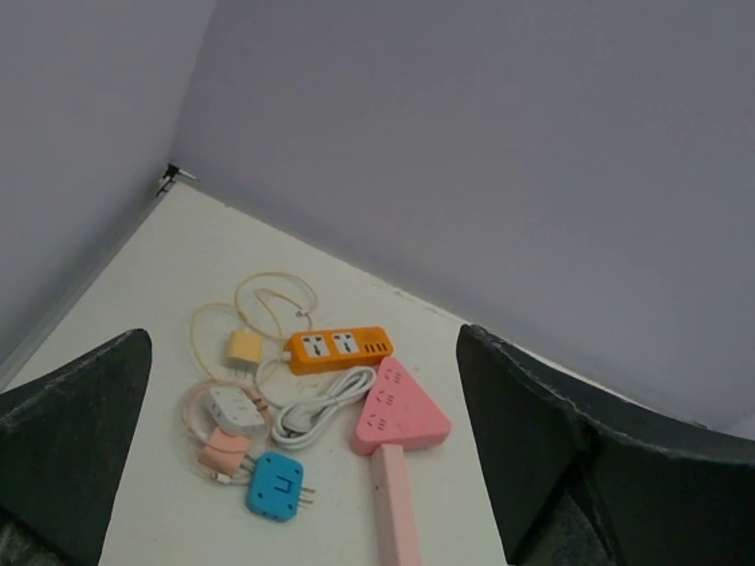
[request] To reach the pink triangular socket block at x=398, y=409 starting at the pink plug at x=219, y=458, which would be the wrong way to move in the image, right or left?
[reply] Left
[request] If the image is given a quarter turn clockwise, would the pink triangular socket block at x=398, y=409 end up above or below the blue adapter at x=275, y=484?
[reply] Below
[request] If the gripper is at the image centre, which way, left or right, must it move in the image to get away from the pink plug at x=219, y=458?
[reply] Right
